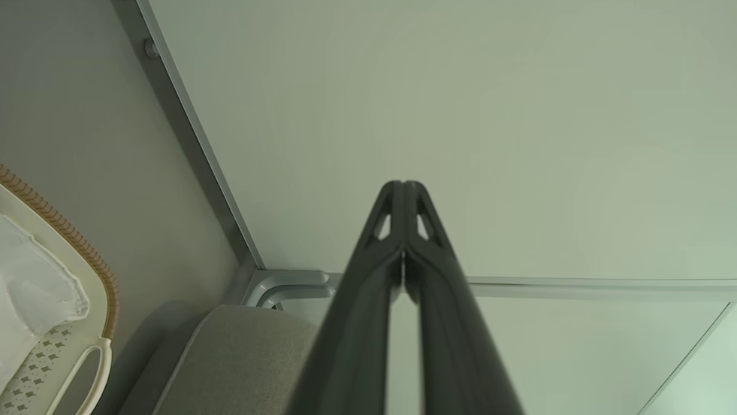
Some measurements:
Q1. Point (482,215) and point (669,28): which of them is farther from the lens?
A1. Point (482,215)

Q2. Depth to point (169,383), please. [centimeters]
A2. 58.4 cm

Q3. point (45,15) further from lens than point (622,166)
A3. No

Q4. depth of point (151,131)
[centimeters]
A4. 67.0 cm

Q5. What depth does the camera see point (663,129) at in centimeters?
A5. 53.7 cm

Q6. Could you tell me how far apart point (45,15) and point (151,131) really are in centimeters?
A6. 23.3 cm

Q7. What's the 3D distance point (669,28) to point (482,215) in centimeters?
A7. 42.8 cm

